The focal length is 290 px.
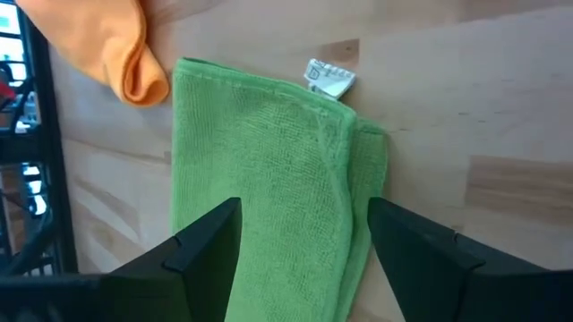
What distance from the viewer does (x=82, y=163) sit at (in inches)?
16.34

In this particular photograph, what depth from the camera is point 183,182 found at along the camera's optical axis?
20.3 centimetres

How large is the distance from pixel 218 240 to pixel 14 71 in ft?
1.926

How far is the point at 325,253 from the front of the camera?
0.137 m

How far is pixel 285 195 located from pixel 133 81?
162 mm

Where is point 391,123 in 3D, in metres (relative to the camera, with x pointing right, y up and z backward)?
(0.042, 0.015, -0.114)

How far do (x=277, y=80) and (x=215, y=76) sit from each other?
0.128 ft

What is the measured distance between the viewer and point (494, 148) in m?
0.093

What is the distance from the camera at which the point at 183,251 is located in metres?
0.064

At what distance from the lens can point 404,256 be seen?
0.083 metres

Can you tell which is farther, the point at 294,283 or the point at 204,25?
the point at 204,25

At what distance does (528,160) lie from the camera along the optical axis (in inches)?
3.47

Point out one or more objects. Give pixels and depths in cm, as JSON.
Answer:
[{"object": "strip", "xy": [268, 179], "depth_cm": 15.5}]

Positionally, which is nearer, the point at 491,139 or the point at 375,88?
the point at 491,139

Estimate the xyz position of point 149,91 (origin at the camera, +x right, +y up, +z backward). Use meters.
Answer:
(-0.102, 0.053, -0.220)

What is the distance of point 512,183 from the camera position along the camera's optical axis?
0.300 ft

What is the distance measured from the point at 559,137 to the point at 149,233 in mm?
302

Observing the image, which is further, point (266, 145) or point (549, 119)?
point (266, 145)
